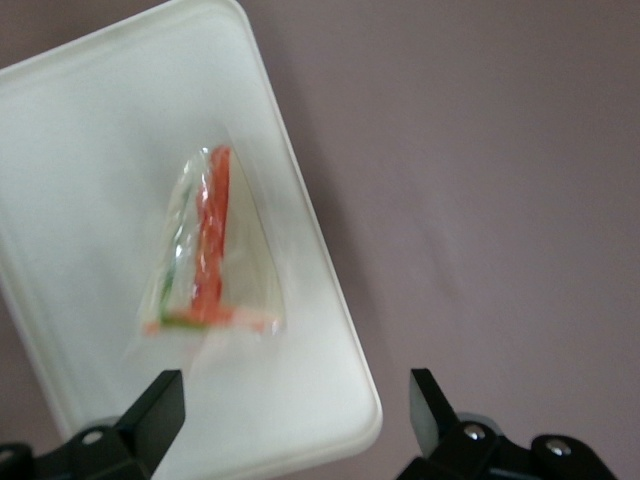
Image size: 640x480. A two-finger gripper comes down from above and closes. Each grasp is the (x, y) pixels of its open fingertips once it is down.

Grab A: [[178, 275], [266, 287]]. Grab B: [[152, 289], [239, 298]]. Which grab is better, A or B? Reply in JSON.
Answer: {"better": "B", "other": "slips"}

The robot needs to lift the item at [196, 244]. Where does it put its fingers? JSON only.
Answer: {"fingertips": [[147, 274], [243, 275]]}

